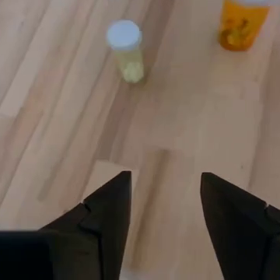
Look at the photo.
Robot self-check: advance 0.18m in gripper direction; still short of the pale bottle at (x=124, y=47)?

No.

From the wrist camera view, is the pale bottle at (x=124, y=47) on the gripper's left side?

Yes.

